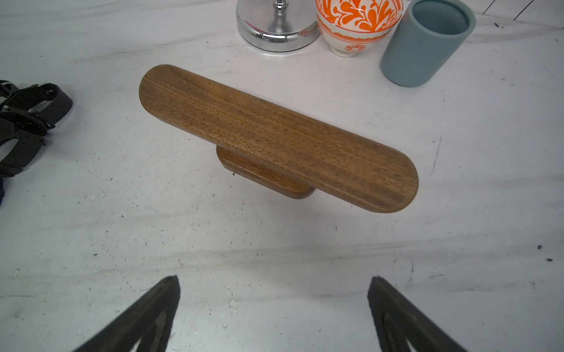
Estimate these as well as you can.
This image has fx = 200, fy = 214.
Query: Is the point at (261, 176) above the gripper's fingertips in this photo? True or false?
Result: true
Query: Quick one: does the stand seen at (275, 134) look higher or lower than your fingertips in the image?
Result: higher
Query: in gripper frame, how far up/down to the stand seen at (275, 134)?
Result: 1.6 in up
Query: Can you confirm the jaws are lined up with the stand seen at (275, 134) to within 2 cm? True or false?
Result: false
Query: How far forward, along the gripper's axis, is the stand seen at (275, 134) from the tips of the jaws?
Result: 4.1 in
